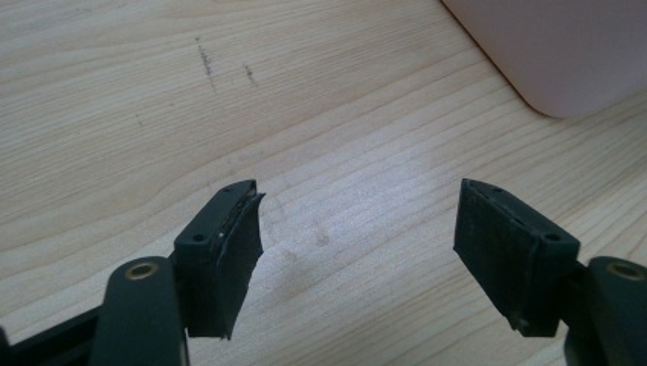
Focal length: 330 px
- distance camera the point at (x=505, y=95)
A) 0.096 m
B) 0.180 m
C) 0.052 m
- B
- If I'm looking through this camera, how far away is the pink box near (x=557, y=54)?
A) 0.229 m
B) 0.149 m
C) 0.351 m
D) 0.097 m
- B
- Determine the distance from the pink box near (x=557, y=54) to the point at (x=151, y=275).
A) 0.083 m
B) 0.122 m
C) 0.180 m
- C
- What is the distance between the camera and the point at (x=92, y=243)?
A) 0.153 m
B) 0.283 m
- A
